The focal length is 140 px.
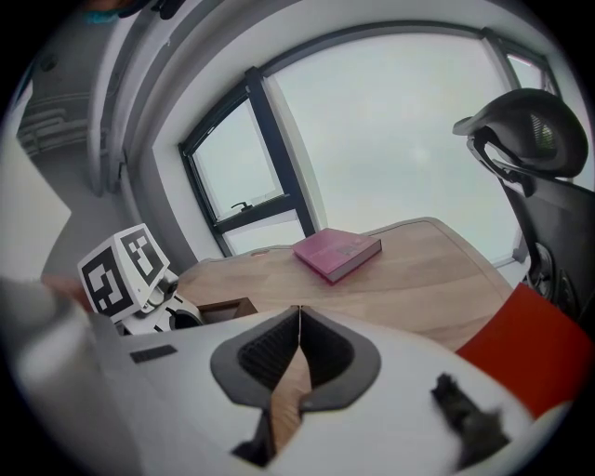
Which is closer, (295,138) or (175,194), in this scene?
(295,138)

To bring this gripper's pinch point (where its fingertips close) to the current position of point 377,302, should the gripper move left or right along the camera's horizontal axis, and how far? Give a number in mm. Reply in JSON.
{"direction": "right", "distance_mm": 130}

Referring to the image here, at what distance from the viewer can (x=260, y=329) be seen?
6.8 cm

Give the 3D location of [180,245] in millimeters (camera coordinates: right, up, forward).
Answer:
(-1073, -76, 1035)

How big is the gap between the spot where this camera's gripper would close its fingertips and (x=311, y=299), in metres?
0.165

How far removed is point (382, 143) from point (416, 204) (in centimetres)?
38.6

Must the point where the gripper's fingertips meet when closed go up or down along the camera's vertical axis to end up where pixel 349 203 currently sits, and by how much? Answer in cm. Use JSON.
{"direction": "up", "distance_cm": 25.9}

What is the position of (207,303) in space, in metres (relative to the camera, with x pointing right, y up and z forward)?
(-0.281, -0.201, 0.358)

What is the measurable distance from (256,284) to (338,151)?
0.770 metres

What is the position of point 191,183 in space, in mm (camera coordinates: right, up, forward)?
(-969, 483, 1026)

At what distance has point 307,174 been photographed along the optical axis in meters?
0.798

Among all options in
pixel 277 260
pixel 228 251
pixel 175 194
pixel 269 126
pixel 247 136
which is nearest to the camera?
pixel 277 260

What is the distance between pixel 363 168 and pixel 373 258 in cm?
60.7

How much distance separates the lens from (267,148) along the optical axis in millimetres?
716

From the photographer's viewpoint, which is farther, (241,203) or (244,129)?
(241,203)

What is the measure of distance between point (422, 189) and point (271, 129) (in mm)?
901

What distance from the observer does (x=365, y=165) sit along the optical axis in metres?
0.680

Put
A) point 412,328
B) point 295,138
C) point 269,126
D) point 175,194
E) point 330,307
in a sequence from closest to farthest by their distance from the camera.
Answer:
point 412,328
point 330,307
point 269,126
point 295,138
point 175,194

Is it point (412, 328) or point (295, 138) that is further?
point (295, 138)

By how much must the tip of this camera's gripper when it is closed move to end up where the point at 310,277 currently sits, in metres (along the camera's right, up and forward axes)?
(0.032, -0.042, 0.217)

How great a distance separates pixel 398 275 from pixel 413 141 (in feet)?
2.530

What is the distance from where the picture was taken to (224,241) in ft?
4.122

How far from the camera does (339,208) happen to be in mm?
834

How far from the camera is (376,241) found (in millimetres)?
304

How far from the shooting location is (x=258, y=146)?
810 millimetres

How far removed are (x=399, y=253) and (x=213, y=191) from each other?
1365 mm

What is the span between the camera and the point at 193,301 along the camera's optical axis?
393 mm
